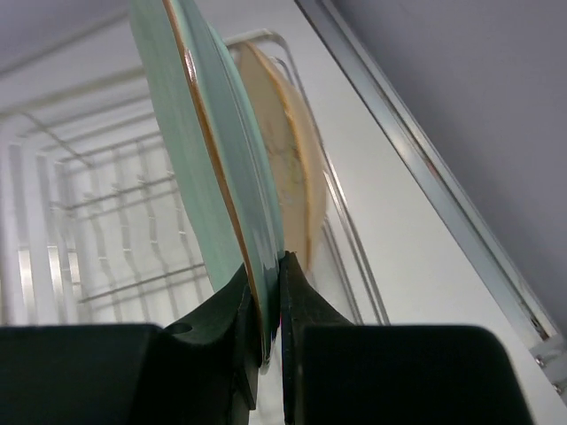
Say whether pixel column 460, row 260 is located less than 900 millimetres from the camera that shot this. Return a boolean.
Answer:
True
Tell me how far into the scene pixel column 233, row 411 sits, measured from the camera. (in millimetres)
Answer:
67 millimetres
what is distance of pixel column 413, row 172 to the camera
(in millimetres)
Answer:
416 millimetres
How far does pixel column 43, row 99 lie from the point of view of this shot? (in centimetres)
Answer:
46.5 centimetres
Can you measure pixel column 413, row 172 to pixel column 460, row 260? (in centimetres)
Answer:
11.4 centimetres
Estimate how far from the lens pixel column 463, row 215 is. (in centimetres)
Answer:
40.2 centimetres
